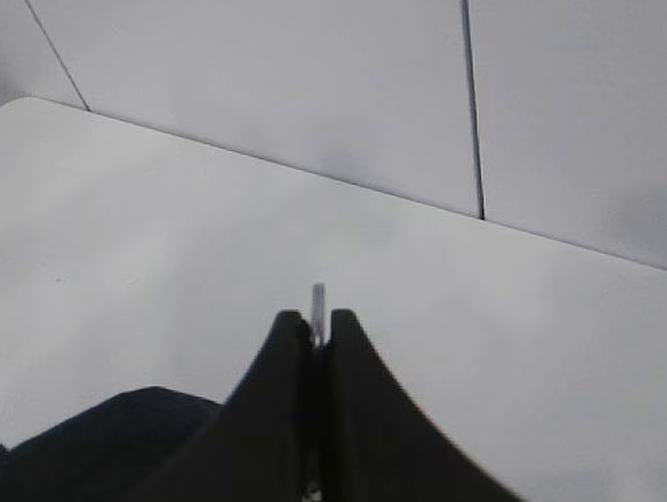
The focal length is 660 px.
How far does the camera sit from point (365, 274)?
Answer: 16.9in
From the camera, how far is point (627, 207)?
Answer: 14.5in
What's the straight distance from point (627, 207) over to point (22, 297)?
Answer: 16.3in
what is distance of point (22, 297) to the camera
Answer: 19.2in
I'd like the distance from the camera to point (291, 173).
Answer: 20.4in
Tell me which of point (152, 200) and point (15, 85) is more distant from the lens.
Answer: point (15, 85)
